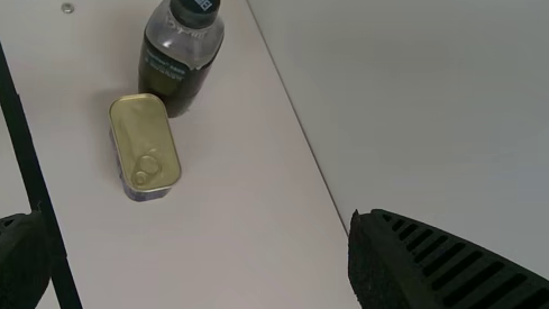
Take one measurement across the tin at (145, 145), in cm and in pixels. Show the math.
True size ~ 5.6 cm
Opposite edges: (116, 152), (173, 140)
Apparent size = sqrt((173 - 116)**2 + (152 - 140)**2) = 58 px
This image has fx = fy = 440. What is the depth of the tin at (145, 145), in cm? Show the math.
Depth = focal length * true size / apparent size = 440 * 5.6 / 58 = 42.5 cm
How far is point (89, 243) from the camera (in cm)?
43.1
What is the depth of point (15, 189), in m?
0.43
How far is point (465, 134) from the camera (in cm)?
36.0
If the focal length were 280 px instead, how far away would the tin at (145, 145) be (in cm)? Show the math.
Depth = focal length * true size / apparent size = 280 * 5.6 / 58 = 27.0 cm
